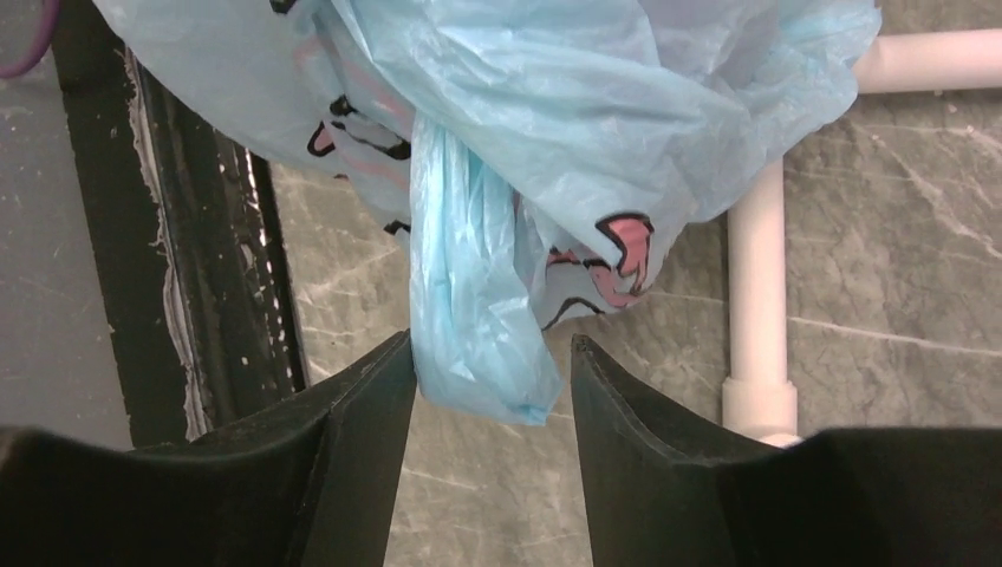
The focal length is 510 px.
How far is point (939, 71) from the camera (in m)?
0.23
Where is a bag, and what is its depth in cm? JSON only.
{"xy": [596, 115], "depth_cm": 11.3}
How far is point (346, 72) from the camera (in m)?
0.14
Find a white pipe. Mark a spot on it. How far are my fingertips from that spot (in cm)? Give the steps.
Where the fingertips would meet: at (490, 345), depth ≈ 14.9 cm
White pipe: at (948, 59), depth ≈ 23.1 cm
Ahead = object depth - fingertip depth = 23.1 - 14.9 = 8.2 cm
Right of the fingertips ≈ 20.5 cm
Down from the fingertips ≈ -12.0 cm
Total distance = √(ahead² + right² + down²) = √(8.2² + 20.5² + (-12.0)²) = 25.1 cm
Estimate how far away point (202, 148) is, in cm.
31.2
